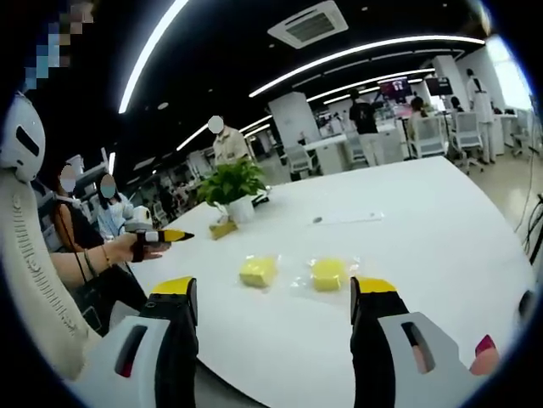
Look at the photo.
How far back from the square block at (258, 271) is point (147, 187) along the optical axis? I need it in feet. Just the number.
14

Could you figure out which of the round block at (328, 274) and the table at (407, 221) is farther away?
table

Tell me: point (141, 175) or point (260, 88), which is nearer the camera?
point (260, 88)

Guess how far point (210, 259) is from the lens. I need it in feet. Just the number.
2

How far is point (322, 161) from where the picture was taken? I need it in feet. Just the number.
11

